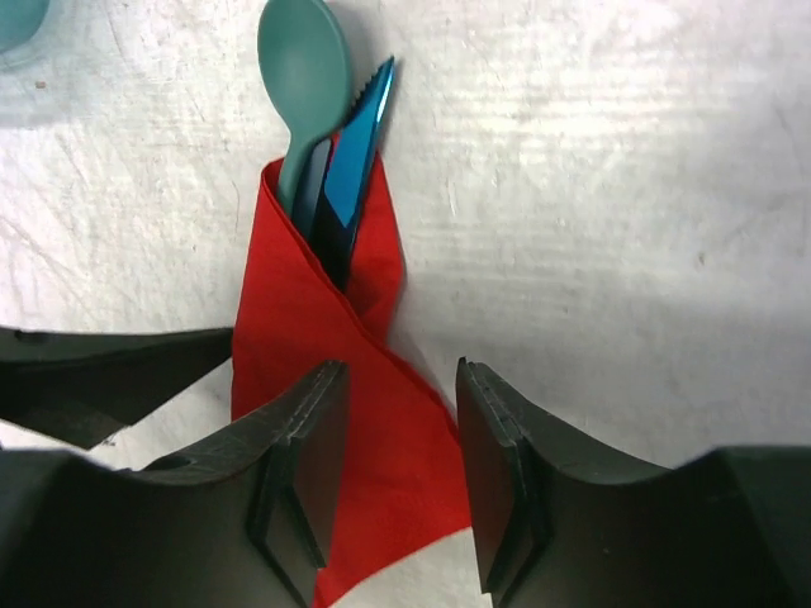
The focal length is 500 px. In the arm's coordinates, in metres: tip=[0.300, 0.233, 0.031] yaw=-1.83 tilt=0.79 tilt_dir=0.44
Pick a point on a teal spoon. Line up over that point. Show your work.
Teal spoon: at (306, 63)
Going straight down, the gripper lands at: (438, 337)
Error right in the picture ≈ -0.045 m
Error up in the picture ≈ 0.087 m
Picture right, in the arm's axes = (cos(yaw), sin(yaw)) = (cos(-1.83), sin(-1.83)) = (-0.256, -0.967)
Picture up, in the arm's axes = (-sin(yaw), cos(yaw)) = (0.967, -0.256)
Move = error right · picture right + error up · picture up = -0.045 · (-0.256, -0.967) + 0.087 · (0.967, -0.256) = (0.096, 0.021) m
Goal = tip + move = (0.300, 0.233) + (0.096, 0.021) = (0.396, 0.254) m
Length of the move = √(0.096² + 0.021²) = 0.098 m
Lined up to begin with (within 0.02 m)? 0.098 ≥ 0.02, so no
